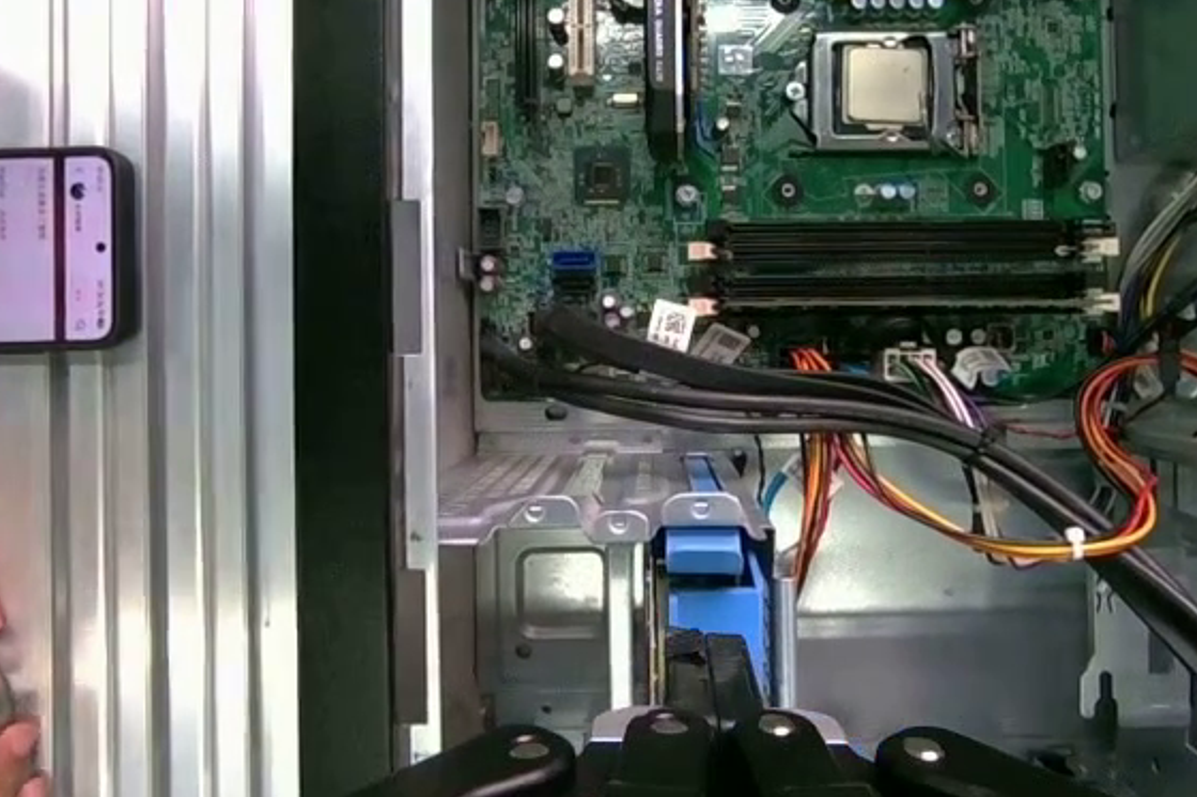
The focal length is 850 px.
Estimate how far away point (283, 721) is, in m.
0.342
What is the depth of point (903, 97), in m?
0.324
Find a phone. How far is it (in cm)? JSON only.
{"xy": [54, 270], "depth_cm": 33.0}
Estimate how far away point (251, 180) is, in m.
0.346
